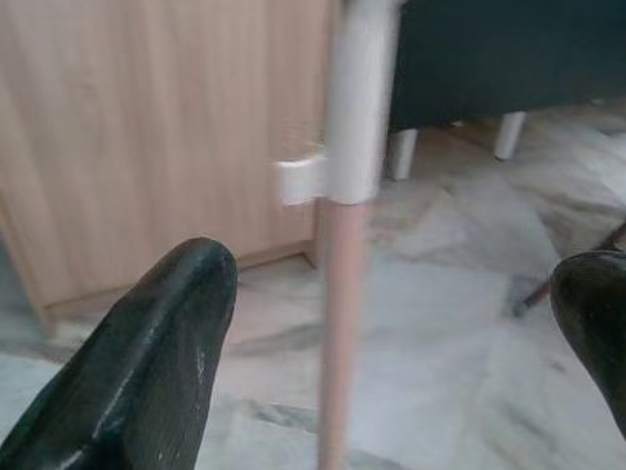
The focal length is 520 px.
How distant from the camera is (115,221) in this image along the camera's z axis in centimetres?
92.0

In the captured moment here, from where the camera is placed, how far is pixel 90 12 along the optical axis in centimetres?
72.1

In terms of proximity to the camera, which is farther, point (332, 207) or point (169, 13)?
point (169, 13)

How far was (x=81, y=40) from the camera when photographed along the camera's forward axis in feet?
2.448

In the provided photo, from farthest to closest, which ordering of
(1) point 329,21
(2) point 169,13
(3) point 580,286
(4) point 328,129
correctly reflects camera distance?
(1) point 329,21, (2) point 169,13, (4) point 328,129, (3) point 580,286

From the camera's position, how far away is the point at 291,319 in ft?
3.479

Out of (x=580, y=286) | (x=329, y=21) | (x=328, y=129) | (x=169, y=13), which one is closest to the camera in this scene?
(x=580, y=286)

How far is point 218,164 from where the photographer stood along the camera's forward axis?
0.936 m

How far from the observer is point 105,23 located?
736 mm

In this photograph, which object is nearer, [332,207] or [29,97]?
[332,207]

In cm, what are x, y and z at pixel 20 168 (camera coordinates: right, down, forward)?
(-44.7, -10.0, 80.5)

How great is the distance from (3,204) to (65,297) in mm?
209

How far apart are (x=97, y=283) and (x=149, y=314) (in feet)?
3.203

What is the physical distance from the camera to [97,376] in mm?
60

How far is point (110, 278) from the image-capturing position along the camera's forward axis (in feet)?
3.200

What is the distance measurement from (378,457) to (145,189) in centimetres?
60.3

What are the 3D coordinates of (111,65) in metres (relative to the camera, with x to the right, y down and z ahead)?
(-0.294, -0.247, 0.775)

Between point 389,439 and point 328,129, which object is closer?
point 328,129

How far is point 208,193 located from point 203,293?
90.2cm

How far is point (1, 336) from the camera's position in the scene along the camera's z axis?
0.960 metres

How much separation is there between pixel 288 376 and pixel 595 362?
90.3 cm

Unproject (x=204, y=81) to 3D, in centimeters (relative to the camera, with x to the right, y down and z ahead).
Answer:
(-17.1, -24.2, 83.8)

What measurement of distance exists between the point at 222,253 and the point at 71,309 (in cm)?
98.8
